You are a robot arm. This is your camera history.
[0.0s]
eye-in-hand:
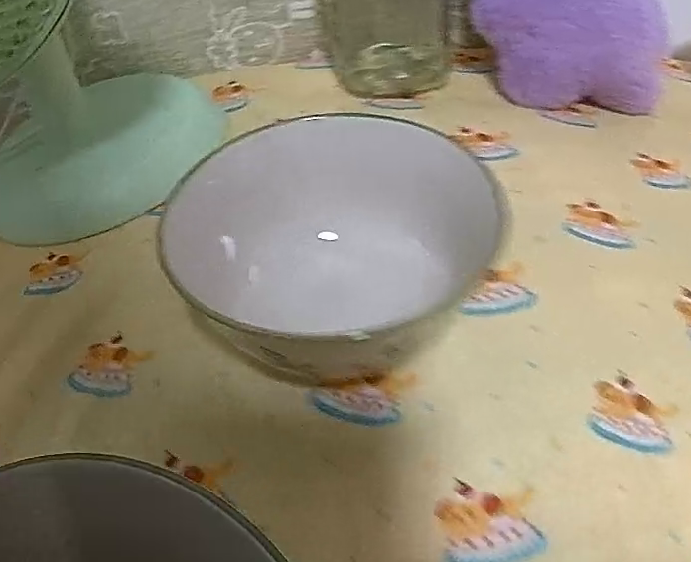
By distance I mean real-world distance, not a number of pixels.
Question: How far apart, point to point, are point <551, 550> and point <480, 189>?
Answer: approximately 13.7 centimeters

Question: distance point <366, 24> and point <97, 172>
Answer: approximately 18.8 centimeters

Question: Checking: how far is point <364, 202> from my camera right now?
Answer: approximately 26.9 centimeters

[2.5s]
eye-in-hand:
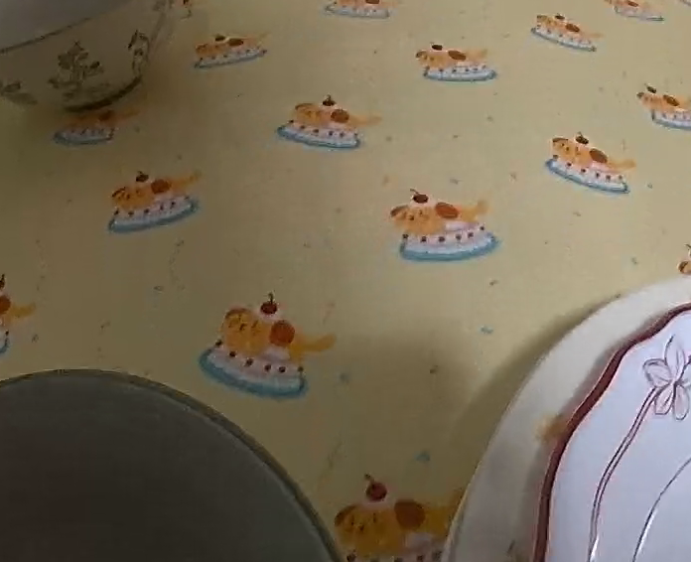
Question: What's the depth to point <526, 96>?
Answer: approximately 28.3 centimeters

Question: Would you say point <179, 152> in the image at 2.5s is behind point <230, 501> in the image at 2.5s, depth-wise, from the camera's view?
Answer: yes

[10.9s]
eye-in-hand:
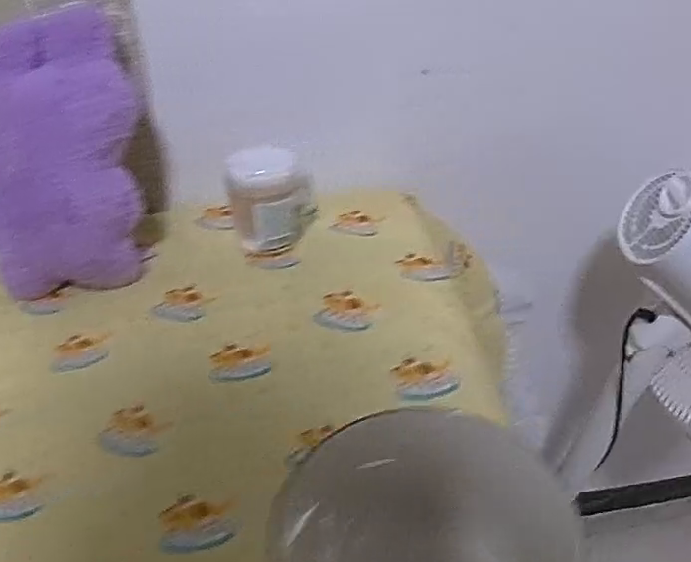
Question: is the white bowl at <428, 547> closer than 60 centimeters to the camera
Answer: yes

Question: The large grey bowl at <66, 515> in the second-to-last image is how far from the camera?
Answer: approximately 12.1 centimeters

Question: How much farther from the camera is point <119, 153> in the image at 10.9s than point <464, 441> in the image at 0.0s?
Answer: 19.4 centimeters

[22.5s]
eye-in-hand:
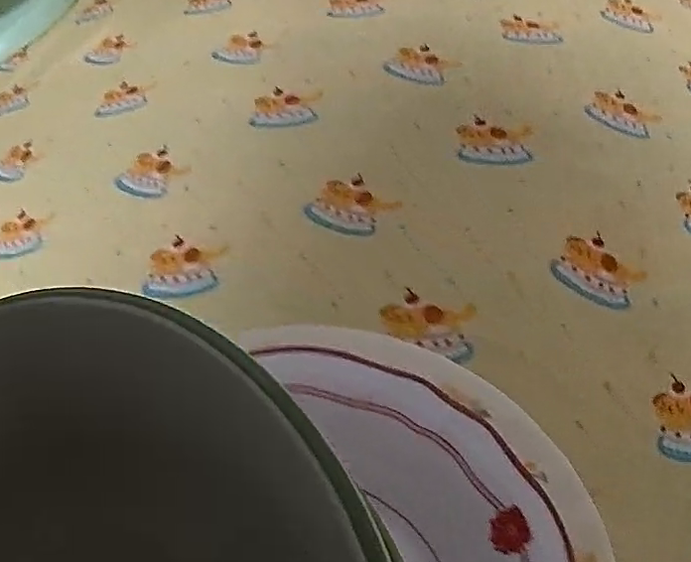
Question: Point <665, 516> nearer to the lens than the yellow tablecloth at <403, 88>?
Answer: yes

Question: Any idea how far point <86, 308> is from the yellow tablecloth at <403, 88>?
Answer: approximately 28.6 centimeters

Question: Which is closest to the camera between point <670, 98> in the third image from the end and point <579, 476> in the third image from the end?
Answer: point <579, 476> in the third image from the end

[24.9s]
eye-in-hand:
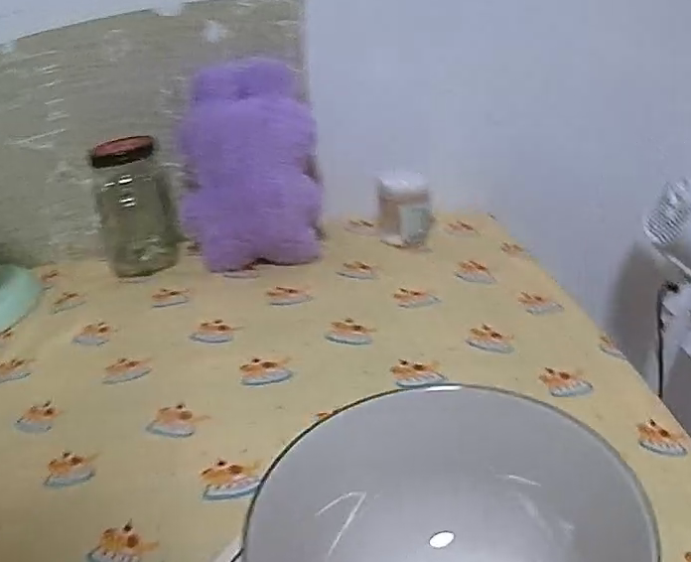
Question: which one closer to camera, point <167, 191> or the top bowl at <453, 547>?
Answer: the top bowl at <453, 547>

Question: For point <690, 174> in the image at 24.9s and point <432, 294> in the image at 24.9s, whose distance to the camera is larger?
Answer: point <690, 174> in the image at 24.9s

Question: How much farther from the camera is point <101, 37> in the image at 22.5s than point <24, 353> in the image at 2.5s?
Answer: 23.2 centimeters

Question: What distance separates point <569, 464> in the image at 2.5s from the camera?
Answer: approximately 12.3 centimeters

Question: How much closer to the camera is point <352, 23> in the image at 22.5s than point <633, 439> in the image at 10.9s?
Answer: 57.8 centimeters

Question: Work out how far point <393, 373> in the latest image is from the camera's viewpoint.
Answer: approximately 45.7 centimeters

